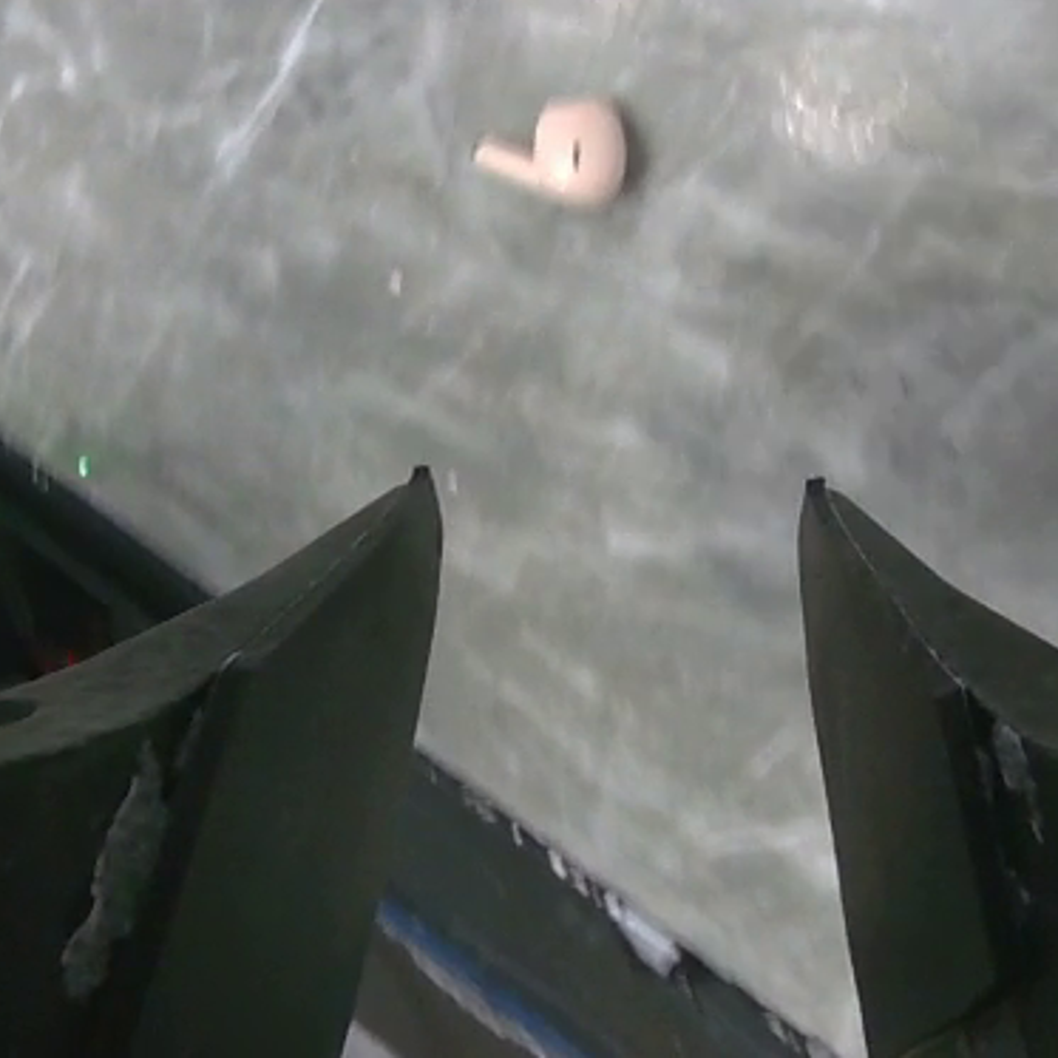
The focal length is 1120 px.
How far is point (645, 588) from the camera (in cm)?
22.4
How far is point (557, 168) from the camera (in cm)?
18.5
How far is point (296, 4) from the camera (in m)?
0.210
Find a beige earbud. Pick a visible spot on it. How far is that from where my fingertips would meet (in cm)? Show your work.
Where the fingertips would meet: pixel (615, 509), depth ≈ 14.9 cm
Beige earbud: pixel (574, 165), depth ≈ 18.3 cm
Forward = object depth - fingertip depth = 18.3 - 14.9 = 3.4 cm
Right of the fingertips ≈ -0.8 cm
Down from the fingertips ≈ -5.2 cm
Total distance = √(forward² + right² + down²) = √(3.4² + (-0.8)² + (-5.2)²) = 6.3 cm
